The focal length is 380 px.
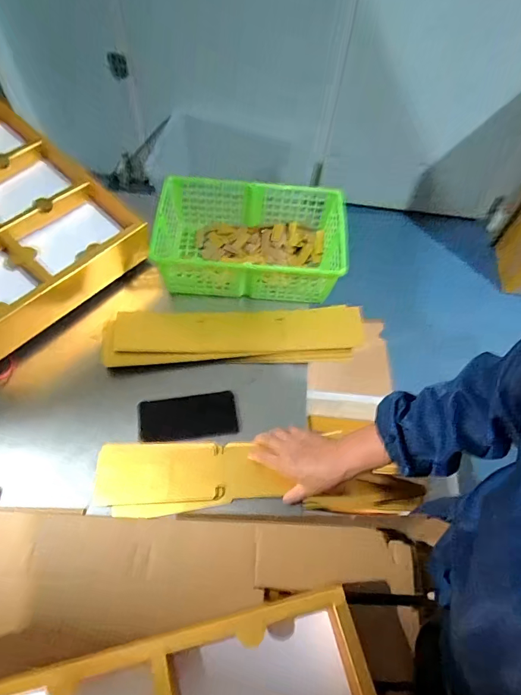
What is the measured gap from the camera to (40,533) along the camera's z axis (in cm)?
44.6

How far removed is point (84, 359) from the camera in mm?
679

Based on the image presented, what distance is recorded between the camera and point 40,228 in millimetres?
694

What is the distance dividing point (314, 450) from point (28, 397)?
49.4 centimetres

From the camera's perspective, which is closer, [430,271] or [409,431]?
[409,431]

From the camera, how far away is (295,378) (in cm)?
68.3

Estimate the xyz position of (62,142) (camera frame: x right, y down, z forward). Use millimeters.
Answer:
(-861, -871, 1768)

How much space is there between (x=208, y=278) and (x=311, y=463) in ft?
1.25

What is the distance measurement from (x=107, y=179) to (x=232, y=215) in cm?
129.2

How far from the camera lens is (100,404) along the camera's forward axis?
647 millimetres

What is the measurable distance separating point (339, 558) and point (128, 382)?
1.434ft

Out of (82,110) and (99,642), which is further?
(82,110)

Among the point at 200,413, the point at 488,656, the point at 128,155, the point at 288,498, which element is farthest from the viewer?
the point at 128,155

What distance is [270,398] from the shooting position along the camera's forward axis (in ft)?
2.22

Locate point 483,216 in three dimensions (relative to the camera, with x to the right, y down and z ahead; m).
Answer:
(0.966, -0.554, 1.812)

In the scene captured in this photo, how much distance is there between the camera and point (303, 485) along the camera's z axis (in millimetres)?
514

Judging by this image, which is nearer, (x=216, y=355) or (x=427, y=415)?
(x=427, y=415)

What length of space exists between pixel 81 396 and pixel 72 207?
13.29 inches

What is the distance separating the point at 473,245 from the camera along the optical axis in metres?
1.82

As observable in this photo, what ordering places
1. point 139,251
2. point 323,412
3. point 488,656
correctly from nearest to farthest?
point 488,656
point 139,251
point 323,412

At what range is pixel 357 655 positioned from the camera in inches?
13.54

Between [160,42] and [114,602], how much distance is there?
1400 mm

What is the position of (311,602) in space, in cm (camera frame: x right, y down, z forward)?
(5.2, 26.0, 36.2)
